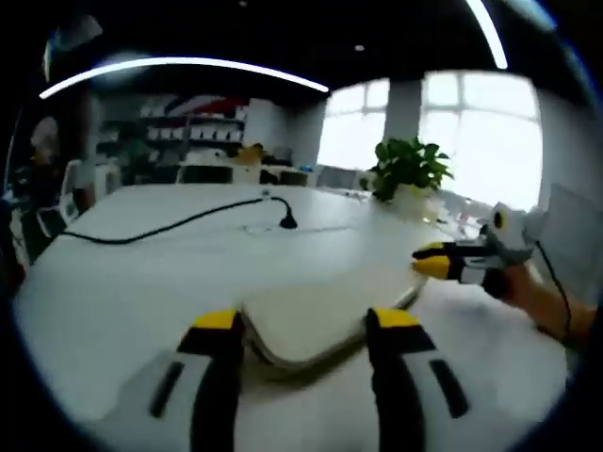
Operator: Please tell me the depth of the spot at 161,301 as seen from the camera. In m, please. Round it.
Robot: 0.15 metres
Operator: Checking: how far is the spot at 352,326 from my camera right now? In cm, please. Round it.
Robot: 11 centimetres
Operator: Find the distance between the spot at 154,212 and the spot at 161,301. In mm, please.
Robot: 324 millimetres
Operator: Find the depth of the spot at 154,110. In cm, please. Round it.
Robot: 292 centimetres
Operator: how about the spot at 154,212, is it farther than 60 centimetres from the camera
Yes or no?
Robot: No
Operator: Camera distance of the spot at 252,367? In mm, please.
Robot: 110 millimetres
